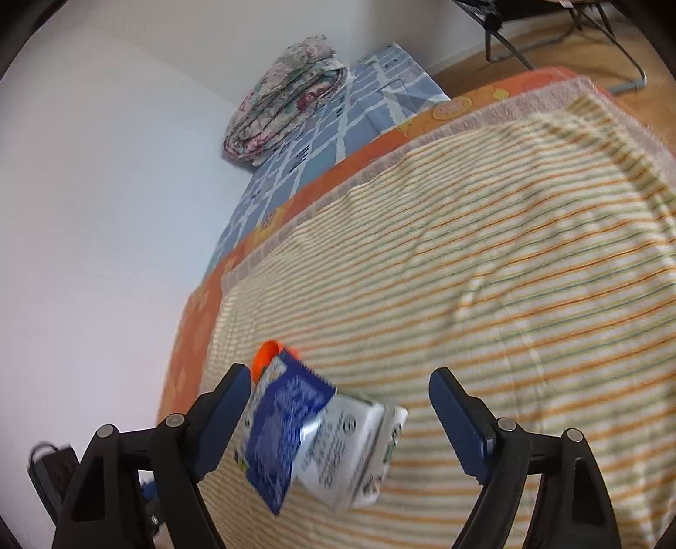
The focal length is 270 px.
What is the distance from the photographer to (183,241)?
961 mm

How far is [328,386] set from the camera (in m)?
0.129

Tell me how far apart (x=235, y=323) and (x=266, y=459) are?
271 millimetres

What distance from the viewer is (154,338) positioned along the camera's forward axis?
75.6 cm

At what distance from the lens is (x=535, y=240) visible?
134mm

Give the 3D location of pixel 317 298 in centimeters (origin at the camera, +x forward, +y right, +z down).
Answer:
(26.1, -2.0, 2.3)

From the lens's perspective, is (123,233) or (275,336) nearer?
(275,336)

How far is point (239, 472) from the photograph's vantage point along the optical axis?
8.37 inches

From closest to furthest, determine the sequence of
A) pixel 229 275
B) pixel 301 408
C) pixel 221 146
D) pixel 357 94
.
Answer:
1. pixel 301 408
2. pixel 229 275
3. pixel 357 94
4. pixel 221 146

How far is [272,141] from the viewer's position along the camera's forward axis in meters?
1.195

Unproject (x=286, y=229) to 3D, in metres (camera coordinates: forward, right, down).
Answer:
(0.392, -0.077, -0.068)

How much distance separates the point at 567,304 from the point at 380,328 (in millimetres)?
129

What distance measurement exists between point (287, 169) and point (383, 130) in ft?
1.460

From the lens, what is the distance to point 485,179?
0.597 ft

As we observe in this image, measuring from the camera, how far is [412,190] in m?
0.237

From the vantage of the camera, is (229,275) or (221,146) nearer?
(229,275)

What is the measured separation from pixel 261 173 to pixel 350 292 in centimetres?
108.1

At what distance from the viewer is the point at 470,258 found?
164 mm

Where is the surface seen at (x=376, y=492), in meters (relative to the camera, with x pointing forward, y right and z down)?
(0.119, 0.023, 0.129)

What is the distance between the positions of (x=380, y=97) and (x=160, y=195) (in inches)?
36.82

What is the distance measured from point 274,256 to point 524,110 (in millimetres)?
365

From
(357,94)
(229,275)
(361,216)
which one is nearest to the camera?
(361,216)

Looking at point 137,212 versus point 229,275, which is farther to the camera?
point 137,212
